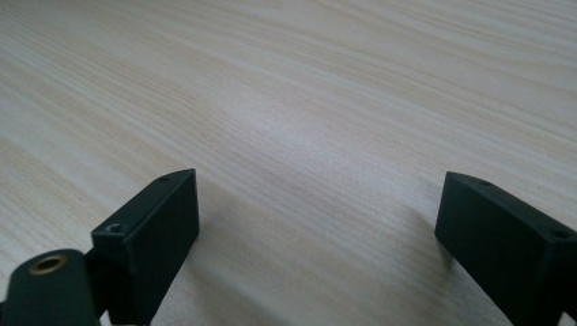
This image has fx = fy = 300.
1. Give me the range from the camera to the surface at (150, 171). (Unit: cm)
12.0
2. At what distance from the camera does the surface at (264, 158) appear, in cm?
12.2
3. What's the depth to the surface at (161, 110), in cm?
13.3
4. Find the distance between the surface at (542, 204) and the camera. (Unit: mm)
112
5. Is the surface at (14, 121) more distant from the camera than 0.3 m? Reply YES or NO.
NO.
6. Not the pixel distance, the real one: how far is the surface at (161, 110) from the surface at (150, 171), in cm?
3.0
